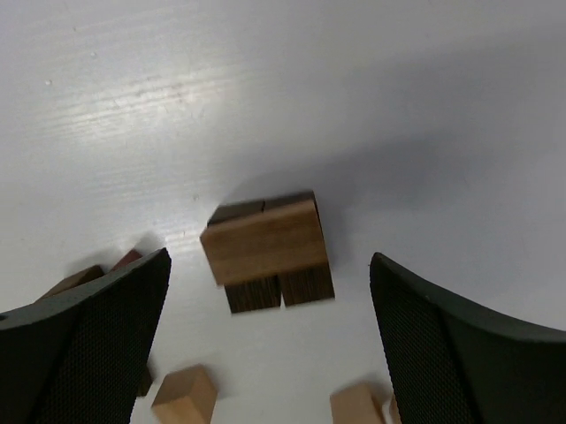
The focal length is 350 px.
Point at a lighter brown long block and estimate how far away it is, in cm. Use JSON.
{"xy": [278, 240], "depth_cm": 16.9}
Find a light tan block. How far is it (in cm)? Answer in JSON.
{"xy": [355, 404], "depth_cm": 23.8}
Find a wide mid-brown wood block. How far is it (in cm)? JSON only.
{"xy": [186, 399], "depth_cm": 22.3}
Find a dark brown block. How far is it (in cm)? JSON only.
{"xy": [256, 295], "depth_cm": 19.6}
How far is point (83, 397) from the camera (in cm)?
8.6
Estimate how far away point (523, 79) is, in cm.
18.2
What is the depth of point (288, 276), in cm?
19.1
